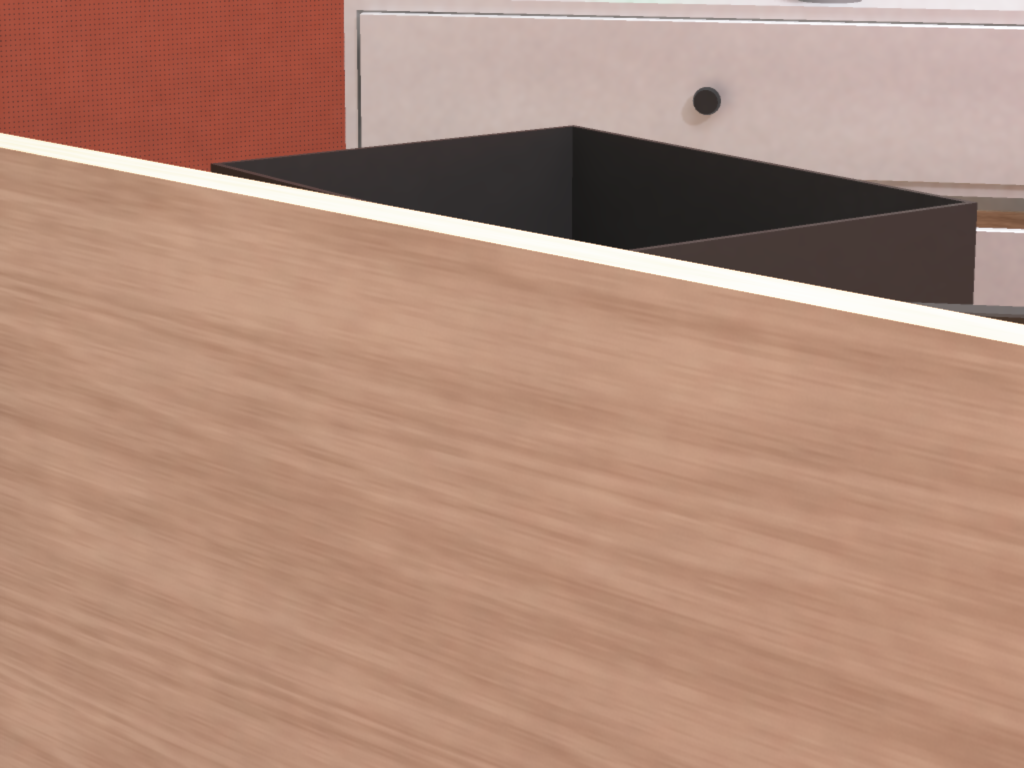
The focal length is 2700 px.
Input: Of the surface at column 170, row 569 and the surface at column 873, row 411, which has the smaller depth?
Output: That's the surface at column 873, row 411.
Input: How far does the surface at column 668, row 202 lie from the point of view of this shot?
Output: 1.86 m.
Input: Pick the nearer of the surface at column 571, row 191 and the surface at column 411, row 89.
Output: Looks like the surface at column 571, row 191.
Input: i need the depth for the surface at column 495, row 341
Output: Close to 0.82 m.
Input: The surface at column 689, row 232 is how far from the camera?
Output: The surface at column 689, row 232 sits about 1.84 m away.
